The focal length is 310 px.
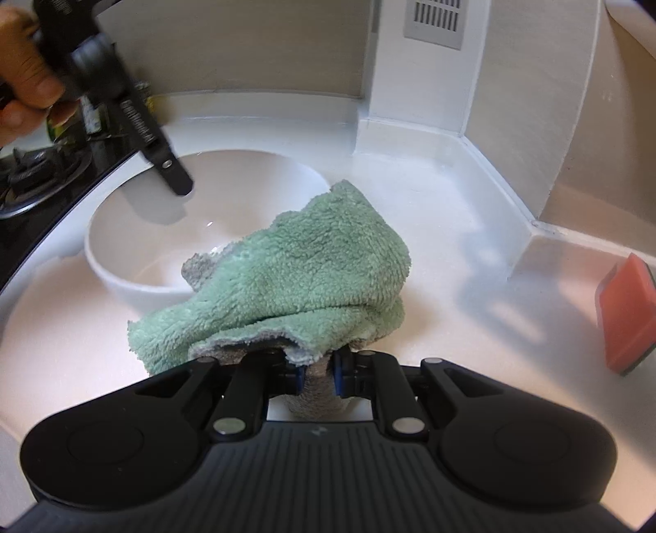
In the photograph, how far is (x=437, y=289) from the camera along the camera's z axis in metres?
0.22

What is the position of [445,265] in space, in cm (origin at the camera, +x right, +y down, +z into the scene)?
(10.1, -0.6, 24.5)

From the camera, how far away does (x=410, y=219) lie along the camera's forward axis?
0.951ft

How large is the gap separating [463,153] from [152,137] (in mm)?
352

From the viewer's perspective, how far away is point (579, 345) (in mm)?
191

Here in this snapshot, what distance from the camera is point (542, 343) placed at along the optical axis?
0.19 metres

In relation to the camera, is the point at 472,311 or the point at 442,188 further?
the point at 442,188

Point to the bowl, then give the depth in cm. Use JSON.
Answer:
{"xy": [164, 246], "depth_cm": 20.7}

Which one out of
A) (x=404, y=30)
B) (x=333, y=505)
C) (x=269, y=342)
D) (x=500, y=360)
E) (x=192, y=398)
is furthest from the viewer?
(x=404, y=30)

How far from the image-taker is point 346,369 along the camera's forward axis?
97 mm

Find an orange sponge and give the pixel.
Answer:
(627,312)

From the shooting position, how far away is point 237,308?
0.352 ft

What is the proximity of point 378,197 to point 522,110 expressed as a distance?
183 millimetres

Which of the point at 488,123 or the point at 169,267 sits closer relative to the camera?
the point at 169,267

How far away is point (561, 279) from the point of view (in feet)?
0.74

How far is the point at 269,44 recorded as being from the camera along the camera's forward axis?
0.43 metres

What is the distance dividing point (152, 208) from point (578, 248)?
1.146 ft

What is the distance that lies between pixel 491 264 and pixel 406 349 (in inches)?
5.31

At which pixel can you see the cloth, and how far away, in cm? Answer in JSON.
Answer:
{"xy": [312, 267], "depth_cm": 11.5}

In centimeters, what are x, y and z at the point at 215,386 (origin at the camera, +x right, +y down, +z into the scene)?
(-3.2, 3.3, 8.0)
